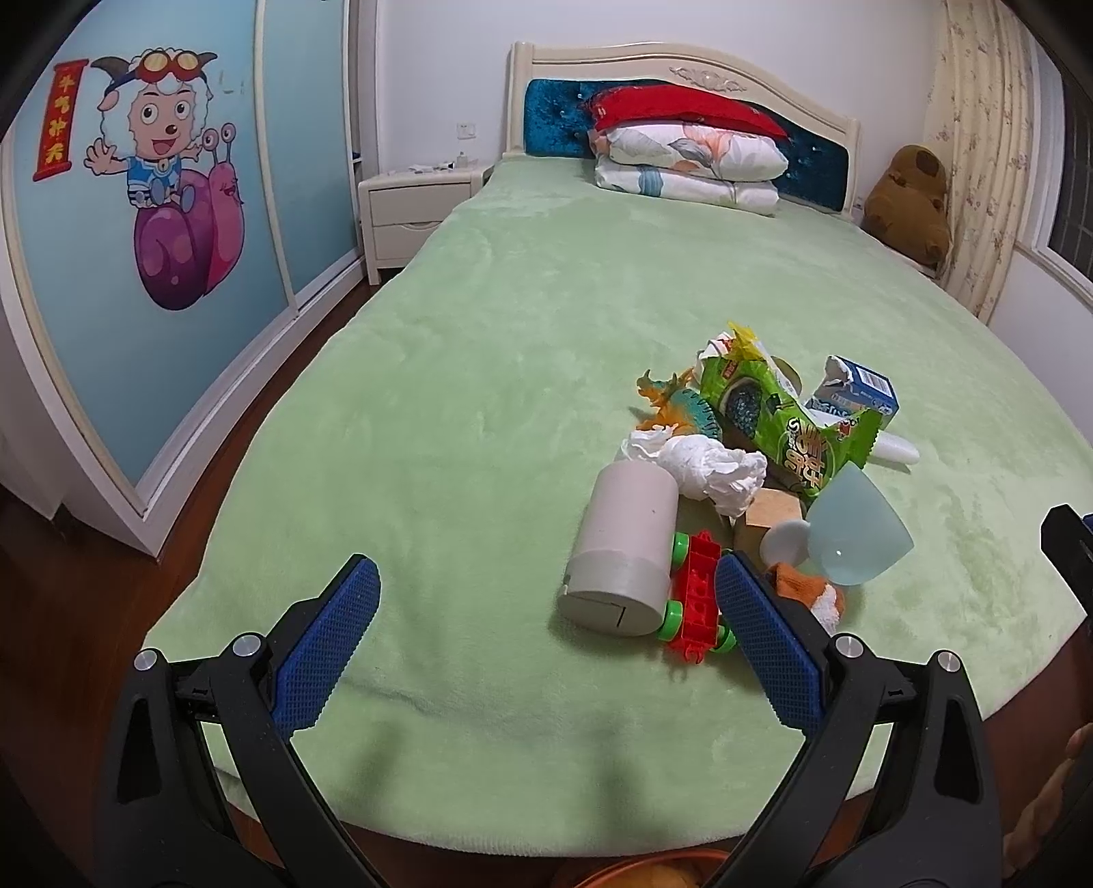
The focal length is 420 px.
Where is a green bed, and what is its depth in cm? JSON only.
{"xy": [479, 328], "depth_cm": 39.2}
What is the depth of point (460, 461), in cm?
26.3
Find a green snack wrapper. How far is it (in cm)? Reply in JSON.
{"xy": [772, 417], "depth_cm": 22.5}
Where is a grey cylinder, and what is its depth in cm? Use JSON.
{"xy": [626, 547], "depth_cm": 18.1}
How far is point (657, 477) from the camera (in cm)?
21.2
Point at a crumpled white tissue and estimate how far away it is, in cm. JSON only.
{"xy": [711, 468], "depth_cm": 21.3}
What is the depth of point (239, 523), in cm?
21.7
